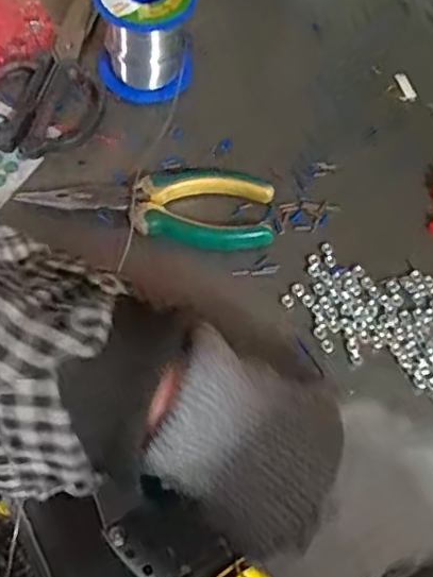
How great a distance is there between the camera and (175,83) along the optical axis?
0.439 m

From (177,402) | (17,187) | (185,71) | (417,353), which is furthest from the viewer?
(185,71)

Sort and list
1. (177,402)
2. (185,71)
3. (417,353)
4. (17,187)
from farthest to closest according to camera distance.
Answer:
(185,71)
(17,187)
(417,353)
(177,402)

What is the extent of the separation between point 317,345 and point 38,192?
19.4 cm

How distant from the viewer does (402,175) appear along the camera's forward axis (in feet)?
1.401

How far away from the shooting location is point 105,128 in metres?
0.421

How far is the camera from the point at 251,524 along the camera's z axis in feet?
0.626

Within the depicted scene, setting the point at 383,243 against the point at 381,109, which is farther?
the point at 381,109

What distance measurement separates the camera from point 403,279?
15.07 inches

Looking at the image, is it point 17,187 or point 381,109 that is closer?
point 17,187

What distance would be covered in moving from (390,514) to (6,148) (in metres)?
0.325

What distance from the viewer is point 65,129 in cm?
41.8

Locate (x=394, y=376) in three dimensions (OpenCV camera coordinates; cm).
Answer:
(9.7, 4.9, 35.3)

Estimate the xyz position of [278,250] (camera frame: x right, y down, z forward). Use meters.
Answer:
(0.037, -0.023, 0.384)

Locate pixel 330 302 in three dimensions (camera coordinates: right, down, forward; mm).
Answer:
(66, 8, 373)

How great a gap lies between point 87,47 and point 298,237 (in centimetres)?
20.7

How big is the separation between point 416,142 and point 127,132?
195mm

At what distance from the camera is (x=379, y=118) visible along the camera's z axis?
45.1 centimetres

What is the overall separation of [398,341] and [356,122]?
0.170 meters

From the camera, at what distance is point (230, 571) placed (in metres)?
0.277

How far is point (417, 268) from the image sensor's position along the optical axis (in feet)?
1.272

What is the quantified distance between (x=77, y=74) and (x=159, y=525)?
31.0 centimetres

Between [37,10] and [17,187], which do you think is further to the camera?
[37,10]
